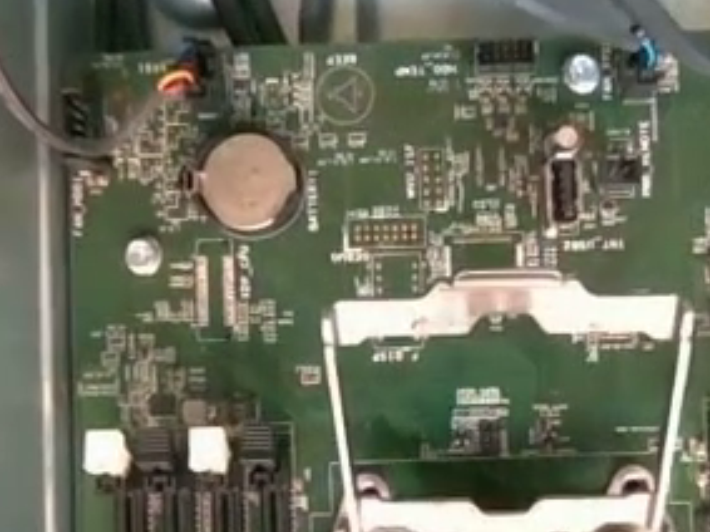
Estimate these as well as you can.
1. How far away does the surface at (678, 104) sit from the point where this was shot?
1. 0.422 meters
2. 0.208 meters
2. 0.208 meters
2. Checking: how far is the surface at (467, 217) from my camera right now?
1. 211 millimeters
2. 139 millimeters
1. 211 millimeters
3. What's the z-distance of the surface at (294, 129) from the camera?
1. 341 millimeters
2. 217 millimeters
2. 217 millimeters
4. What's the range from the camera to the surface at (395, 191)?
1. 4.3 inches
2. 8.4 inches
2. 8.4 inches
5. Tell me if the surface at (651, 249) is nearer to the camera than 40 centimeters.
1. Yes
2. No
1. Yes
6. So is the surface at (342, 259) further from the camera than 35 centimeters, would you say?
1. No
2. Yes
1. No
